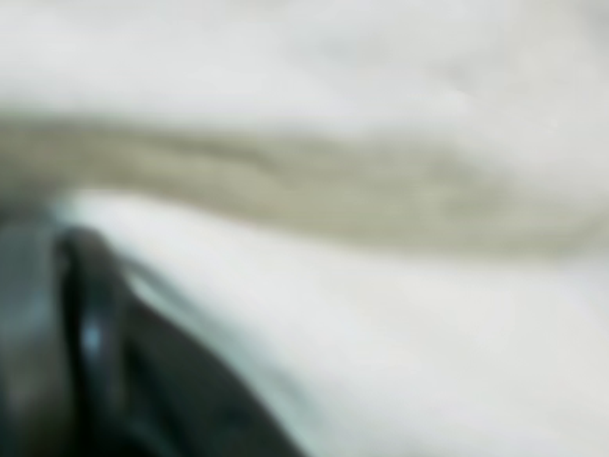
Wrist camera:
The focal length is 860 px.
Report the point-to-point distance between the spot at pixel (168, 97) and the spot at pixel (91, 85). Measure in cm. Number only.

1.0

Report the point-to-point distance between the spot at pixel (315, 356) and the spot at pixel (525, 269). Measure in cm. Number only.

3.4

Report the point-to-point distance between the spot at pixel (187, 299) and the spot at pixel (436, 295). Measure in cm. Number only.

3.6

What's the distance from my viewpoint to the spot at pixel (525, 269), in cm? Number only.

13.6

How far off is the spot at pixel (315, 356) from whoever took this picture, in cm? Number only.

12.1

